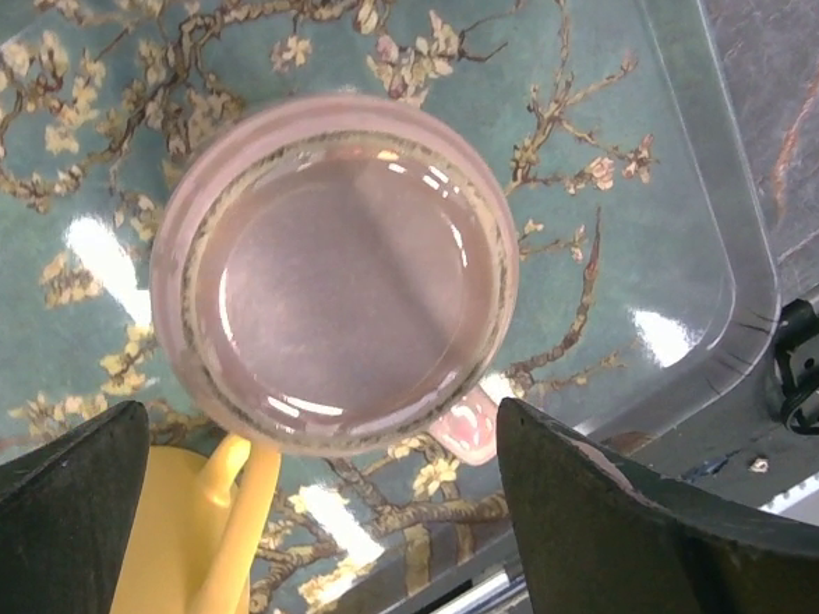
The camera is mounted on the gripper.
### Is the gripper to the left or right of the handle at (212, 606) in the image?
right

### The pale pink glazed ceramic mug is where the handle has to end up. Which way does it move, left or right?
right

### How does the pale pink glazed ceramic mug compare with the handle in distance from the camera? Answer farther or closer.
closer

